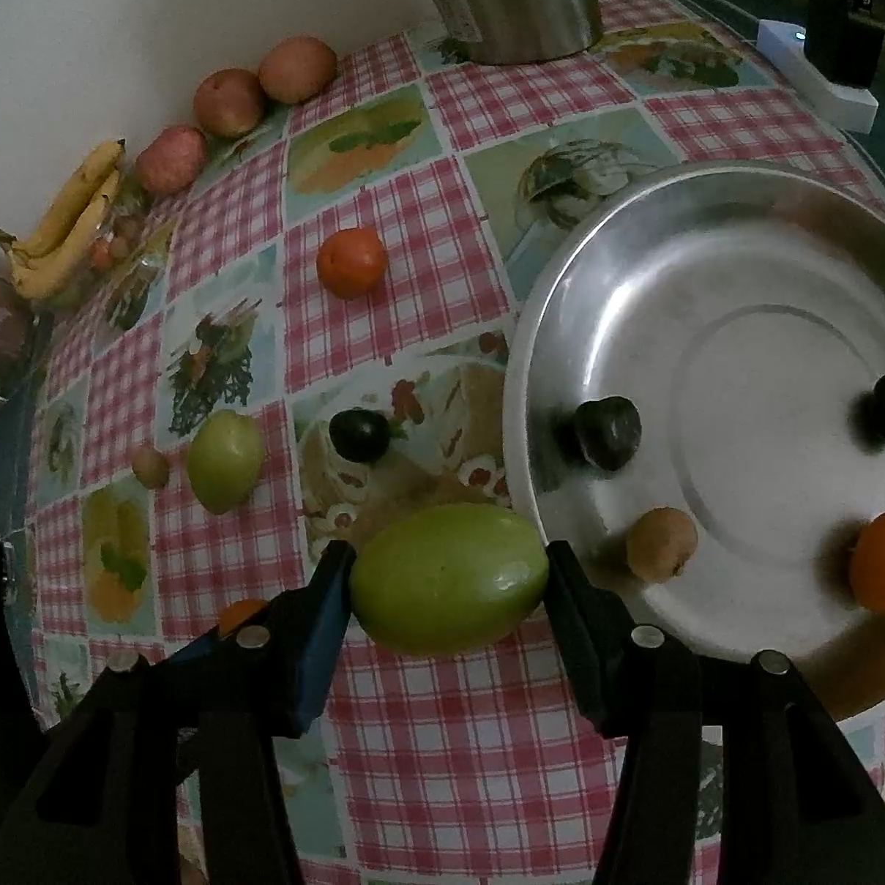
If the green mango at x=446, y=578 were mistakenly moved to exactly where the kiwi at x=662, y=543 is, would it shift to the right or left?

right

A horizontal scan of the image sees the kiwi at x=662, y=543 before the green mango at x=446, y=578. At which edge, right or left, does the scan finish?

left

